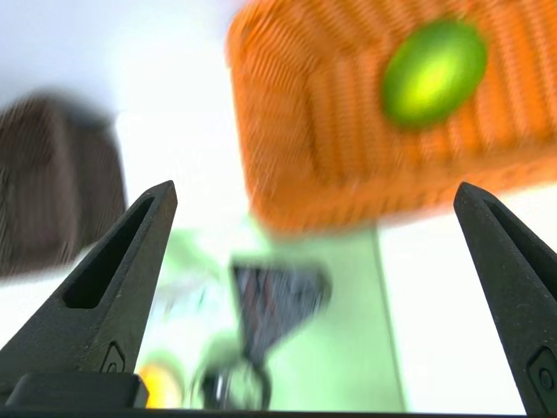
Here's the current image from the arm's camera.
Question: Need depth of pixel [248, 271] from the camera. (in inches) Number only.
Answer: 10.6

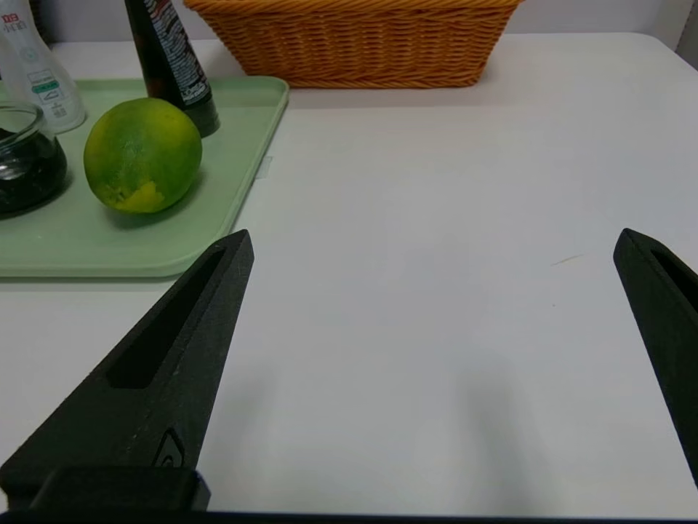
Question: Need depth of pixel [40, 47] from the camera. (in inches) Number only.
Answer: 15.0

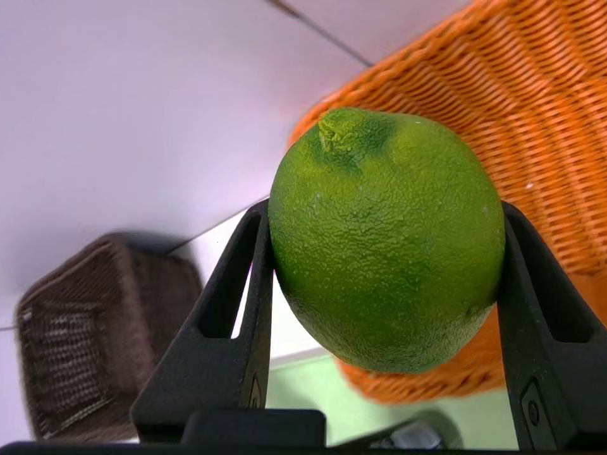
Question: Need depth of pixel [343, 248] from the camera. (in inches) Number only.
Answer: 3.6

